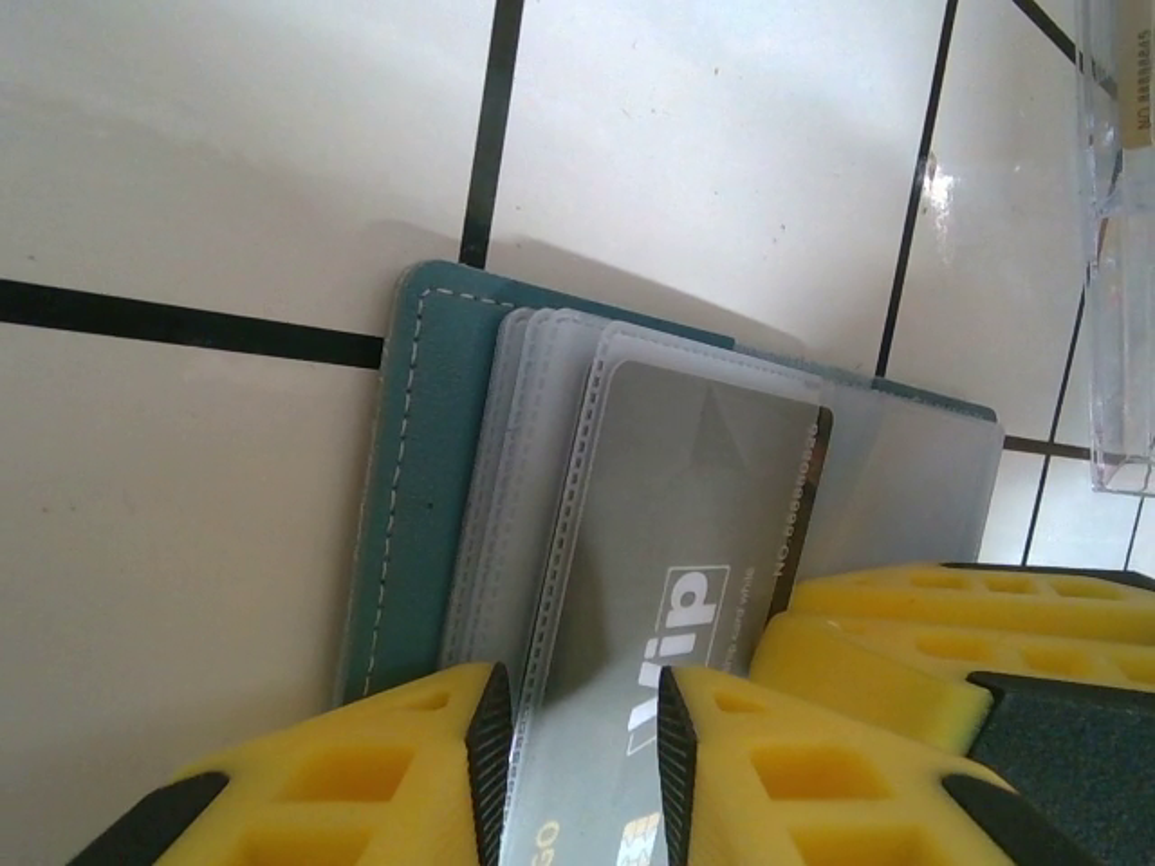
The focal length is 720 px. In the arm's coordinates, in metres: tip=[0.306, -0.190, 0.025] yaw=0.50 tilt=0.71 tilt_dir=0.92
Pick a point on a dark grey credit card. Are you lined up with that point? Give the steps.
Dark grey credit card: pixel (704, 524)
Going straight down, the gripper lands at: (568, 685)
Error right in the image ≈ 0.024 m
Error up in the image ≈ 0.017 m
Image right, in the arm's axes = (cos(yaw), sin(yaw)) = (cos(0.50), sin(0.50)) = (0.878, 0.479)
Image up, in the arm's axes = (-sin(yaw), cos(yaw)) = (-0.479, 0.878)
Move = error right * image right + error up * image up = 0.024 * (0.878, 0.479) + 0.017 * (-0.479, 0.878) = (0.013, 0.026) m
Target = tip + move = (0.306, -0.190) + (0.013, 0.026) = (0.319, -0.164) m
Length of the move = sqrt(0.013^2 + 0.026^2) = 0.029 m
Lined up (within 0.02 m)? 0.029 >= 0.02, so no
